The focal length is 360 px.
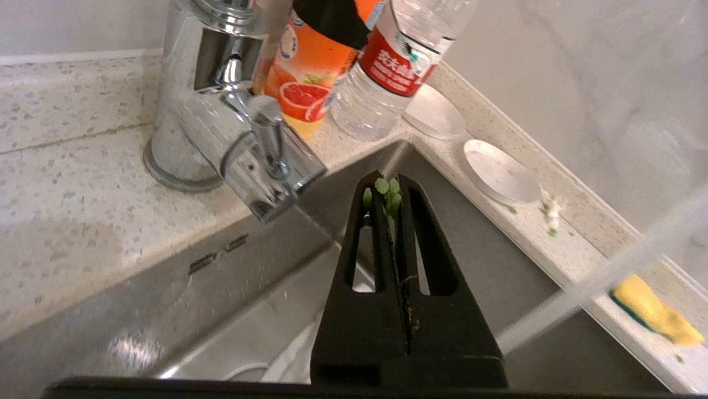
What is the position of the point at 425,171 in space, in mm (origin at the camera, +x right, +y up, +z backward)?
(90, 37, -453)

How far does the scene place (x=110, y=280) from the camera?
0.179 metres

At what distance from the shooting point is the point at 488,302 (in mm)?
472

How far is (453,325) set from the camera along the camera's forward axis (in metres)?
0.075

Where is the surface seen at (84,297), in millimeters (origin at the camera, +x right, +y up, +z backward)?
(-131, -47, -172)

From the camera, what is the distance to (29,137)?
19.9 centimetres

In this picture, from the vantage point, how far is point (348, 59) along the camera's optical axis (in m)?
0.265

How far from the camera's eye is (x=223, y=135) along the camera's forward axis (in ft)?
0.605

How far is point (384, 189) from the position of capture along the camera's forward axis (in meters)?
0.127

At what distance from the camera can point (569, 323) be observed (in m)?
0.418

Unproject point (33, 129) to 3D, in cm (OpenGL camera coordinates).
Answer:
(-18.1, 4.0, -20.1)

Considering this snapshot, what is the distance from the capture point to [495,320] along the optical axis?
475mm
